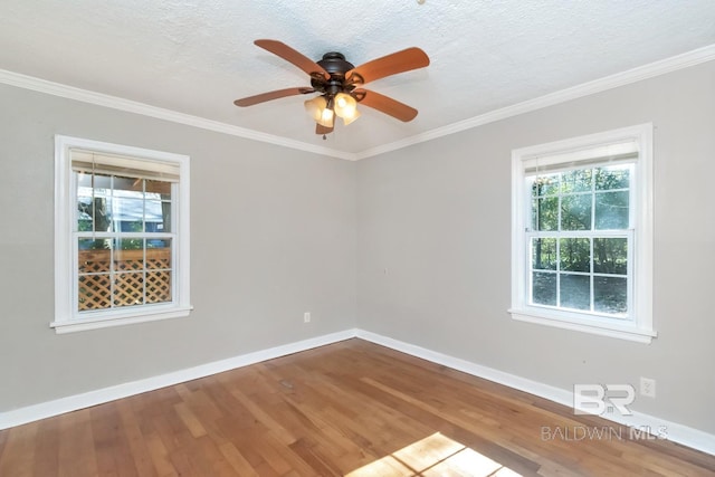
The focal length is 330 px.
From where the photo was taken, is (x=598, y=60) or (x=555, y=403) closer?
(x=598, y=60)

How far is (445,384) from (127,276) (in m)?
3.04

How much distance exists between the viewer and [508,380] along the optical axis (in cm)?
303

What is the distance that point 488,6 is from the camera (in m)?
1.69

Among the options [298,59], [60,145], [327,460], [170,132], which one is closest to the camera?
[298,59]

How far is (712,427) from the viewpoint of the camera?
6.82ft

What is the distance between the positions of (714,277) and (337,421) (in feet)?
8.74

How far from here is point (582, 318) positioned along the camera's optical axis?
2.63m

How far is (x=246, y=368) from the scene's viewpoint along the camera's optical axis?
3.48 meters

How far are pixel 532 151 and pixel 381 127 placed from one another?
1.46 meters

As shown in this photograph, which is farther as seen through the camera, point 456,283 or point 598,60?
point 456,283

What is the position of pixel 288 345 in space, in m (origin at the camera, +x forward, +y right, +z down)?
(3.90, -0.81, 1.27)

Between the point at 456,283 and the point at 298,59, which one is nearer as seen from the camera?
the point at 298,59

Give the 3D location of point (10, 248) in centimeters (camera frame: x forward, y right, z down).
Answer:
(242, -253, 7)

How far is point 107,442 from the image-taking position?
2213 mm

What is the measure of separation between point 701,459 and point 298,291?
3.52 meters

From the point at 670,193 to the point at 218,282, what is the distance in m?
3.80

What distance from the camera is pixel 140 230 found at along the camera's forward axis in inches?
119

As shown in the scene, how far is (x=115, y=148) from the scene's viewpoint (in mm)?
2818

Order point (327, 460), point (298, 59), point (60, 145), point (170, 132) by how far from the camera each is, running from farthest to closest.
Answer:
point (170, 132) > point (60, 145) > point (327, 460) > point (298, 59)

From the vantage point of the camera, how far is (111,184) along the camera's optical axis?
2.87 metres

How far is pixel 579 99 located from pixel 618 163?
59 centimetres

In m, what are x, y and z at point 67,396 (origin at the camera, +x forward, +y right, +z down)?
(2.60, -2.28, 1.24)
